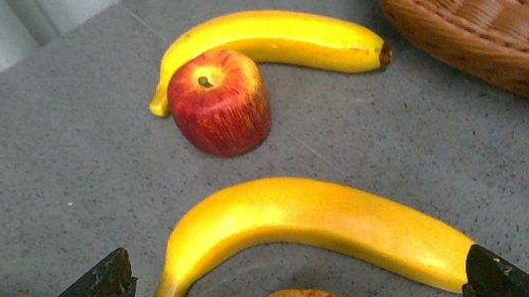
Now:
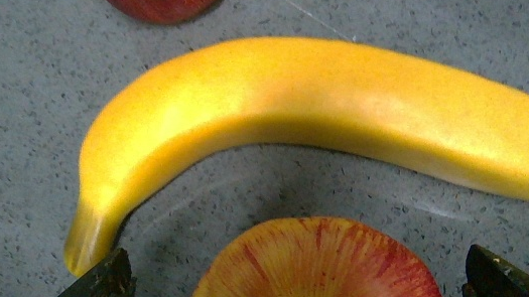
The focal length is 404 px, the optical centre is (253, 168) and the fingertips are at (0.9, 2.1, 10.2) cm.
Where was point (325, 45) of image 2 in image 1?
[324, 186]
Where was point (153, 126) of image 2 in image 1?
[216, 227]
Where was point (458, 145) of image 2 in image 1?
[403, 252]
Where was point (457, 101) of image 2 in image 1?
[402, 225]
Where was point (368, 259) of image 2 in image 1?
out of view
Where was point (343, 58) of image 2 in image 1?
[334, 195]
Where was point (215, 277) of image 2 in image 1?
out of view
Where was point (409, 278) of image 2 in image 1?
out of view
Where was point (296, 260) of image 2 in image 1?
out of view
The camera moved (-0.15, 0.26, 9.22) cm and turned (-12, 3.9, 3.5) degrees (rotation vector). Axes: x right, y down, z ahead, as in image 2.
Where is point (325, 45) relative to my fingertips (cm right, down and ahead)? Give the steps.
In image 1: (324, 186)
Lens distortion: small
With the camera's turn undone = (324, 186) rotated by (12, -3.9, -3.5) degrees = (295, 97)
Disparity in y = 97 - 45 = 52 px
Pixels from centre = 97 - 168 = -71 px
Depth = (focal length * move down - pixels from centre * move ahead) / disparity = (404 * 0.26 - (-71) * 9.22) / 52 = (105.04 - (-654.62)) / 52 = 759.66 / 52 = 14.6 cm
Right of the camera = (x - centre x) * depth / focal length = (325 - 253) * 14.6 / 404 = 2.6 cm
Down from the camera = (y - centre y) * depth / focal length = (45 - 168) * 14.6 / 404 = -4.4 cm
From the fingertips = (right, down, depth) - fingertips = (2.6, -4.4, 14.6) - (0.9, 2.1, 10.2) = (1.7, -6.5, 4.4) cm
Would closing now pinch that exact spot? no
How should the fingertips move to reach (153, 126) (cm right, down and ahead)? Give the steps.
In image 1: (216, 227)
Lens distortion: small
With the camera's turn undone = (216, 227) rotated by (12, -3.9, -3.5) degrees = (190, 145)
Disparity in x = 190 - 153 = 37 px
Pixels from centre = 190 - 253 = -63 px
Depth = (focal length * move right - pixels from centre * move ahead) / disparity = (404 * (-0.15) - (-63) * 9.22) / 37 = (-60.6 - (-580.86)) / 37 = 520.26 / 37 = 14.1 cm
Right of the camera = (x - centre x) * depth / focal length = (153 - 253) * 14.1 / 404 = -3.5 cm
Down from the camera = (y - centre y) * depth / focal length = (126 - 168) * 14.1 / 404 = -1.5 cm
From the fingertips = (right, down, depth) - fingertips = (-3.5, -1.5, 14.1) - (0.9, 2.1, 10.2) = (-4.4, -3.6, 3.9) cm
Would closing now pinch that exact spot? no
